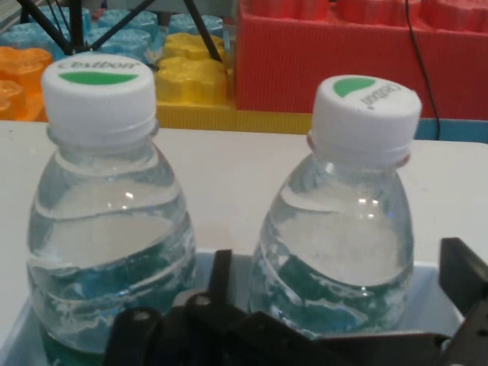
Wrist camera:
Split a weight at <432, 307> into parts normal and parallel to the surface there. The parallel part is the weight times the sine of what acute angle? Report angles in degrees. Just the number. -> 90
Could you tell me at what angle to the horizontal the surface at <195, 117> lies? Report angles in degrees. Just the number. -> 89
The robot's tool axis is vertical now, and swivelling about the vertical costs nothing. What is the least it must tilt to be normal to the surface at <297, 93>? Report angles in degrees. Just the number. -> 88
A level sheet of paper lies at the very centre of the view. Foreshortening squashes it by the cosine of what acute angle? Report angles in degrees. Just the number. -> 56
